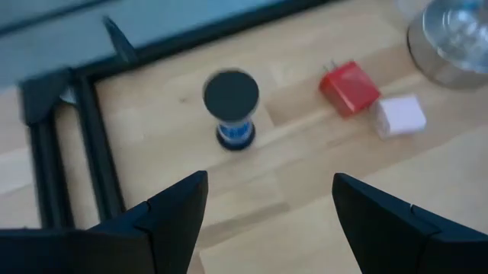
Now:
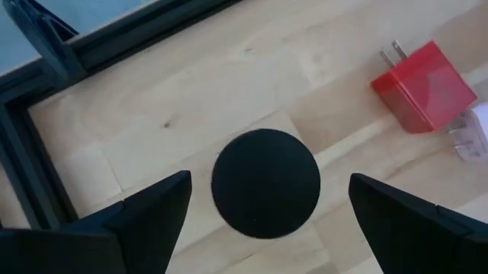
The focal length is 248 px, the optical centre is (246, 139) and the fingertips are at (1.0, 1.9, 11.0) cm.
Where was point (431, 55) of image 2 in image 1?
[351, 67]
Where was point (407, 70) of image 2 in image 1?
[337, 74]
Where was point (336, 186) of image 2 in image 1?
[293, 149]
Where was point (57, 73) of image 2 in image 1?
[123, 61]
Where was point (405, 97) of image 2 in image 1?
[336, 90]
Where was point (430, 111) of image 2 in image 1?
[351, 100]
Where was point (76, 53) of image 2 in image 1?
[135, 52]
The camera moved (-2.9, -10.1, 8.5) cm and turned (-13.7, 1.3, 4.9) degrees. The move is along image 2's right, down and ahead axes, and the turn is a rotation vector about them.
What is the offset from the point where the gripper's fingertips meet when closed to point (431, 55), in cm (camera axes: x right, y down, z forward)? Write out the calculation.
In image 1: (351, 67)
Lens distortion: small
Corrected for the turn = (351, 67) rotated by (13.7, -1.3, -4.9) degrees = (346, -12)
Parallax in x = 346 - 431 = -85 px
Pixels from centre = 346 - 246 = 100 px
Depth = (focal length * move right - pixels from centre * move ahead) / parallax = (248 * (-2.9) - 100 * 8.5) / (-85) = (-719.2 - 850) / (-85) = -1569.2 / (-85) = 18.5 cm
Right of the camera ~ 14.0 cm
Down from the camera ~ -6.4 cm
From the fingertips = (right, down, depth) - fingertips = (14.0, -6.4, 18.5) - (1.0, 1.9, 11.0) = (13.0, -8.3, 7.5) cm
Would the fingertips close on that exact spot? no
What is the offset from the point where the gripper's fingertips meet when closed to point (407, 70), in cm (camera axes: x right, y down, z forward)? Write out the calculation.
In image 1: (337, 74)
Lens distortion: small
Corrected for the turn = (337, 74) rotated by (13.7, -1.3, -4.9) degrees = (331, -3)
Parallax in x = 331 - 407 = -76 px
Pixels from centre = 331 - 246 = 85 px
Depth = (focal length * move right - pixels from centre * move ahead) / parallax = (248 * (-2.9) - 85 * 8.5) / (-76) = (-719.2 - 722.5) / (-76) = -1441.7 / (-76) = 19.0 cm
Right of the camera ~ 12.6 cm
Down from the camera ~ -5.4 cm
From the fingertips = (right, down, depth) - fingertips = (12.6, -5.4, 19.0) - (1.0, 1.9, 11.0) = (11.6, -7.3, 8.0) cm
Would the fingertips close on that exact spot? no
